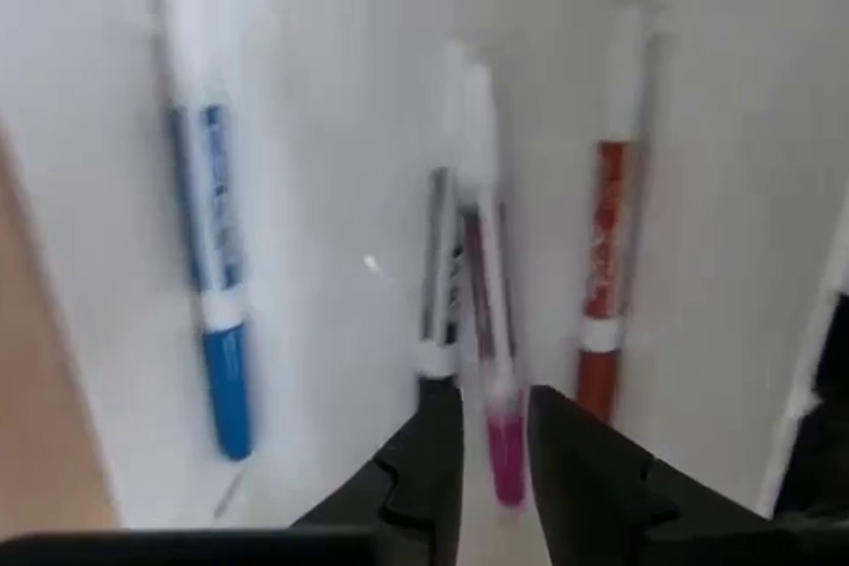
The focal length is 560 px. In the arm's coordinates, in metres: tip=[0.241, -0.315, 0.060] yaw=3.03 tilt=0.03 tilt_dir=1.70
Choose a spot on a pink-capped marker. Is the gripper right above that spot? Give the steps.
Pink-capped marker: at (492, 349)
Going straight down, the gripper lands at: (480, 309)
Gap right in the picture ≈ 0.003 m
Gap up in the picture ≈ -0.013 m
Picture right, in the arm's axes = (cos(yaw), sin(yaw)) = (cos(3.03), sin(3.03)) = (-0.994, 0.111)
Picture up, in the arm's axes = (-sin(yaw), cos(yaw)) = (-0.111, -0.994)
Move = gap right × picture right + gap up × picture up = 0.003 × (-0.994, 0.111) + (-0.013) × (-0.111, -0.994) = (-0.002, 0.013) m
New position = tip + move = (0.241, -0.315) + (-0.002, 0.013) = (0.239, -0.302) m
Distance to move = √((-0.002)² + 0.013²) = 0.013 m
Lined up (within 0.02 m)? 0.013 < 0.02, so yes
